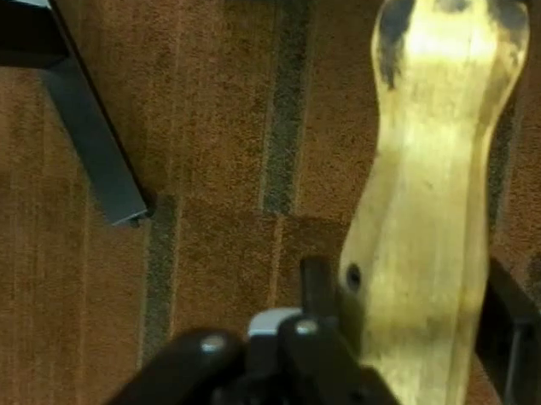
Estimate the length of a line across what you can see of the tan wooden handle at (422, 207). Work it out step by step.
Real span ≈ 2.9 cm
Edges: (361, 196), (487, 219)
Span in the image = sqrt((487 - 361)^2 + (219 - 196)^2) = 128 px
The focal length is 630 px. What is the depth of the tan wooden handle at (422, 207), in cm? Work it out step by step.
Distance = focal length * real span / span in the image = 630 * 2.9 / 128 = 14.3 cm
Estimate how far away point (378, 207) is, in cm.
14.6
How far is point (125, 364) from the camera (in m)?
1.154
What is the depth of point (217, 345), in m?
0.117
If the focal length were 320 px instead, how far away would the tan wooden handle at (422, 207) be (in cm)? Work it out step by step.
Distance = focal length * real span / span in the image = 320 * 2.9 / 128 = 7.2 cm
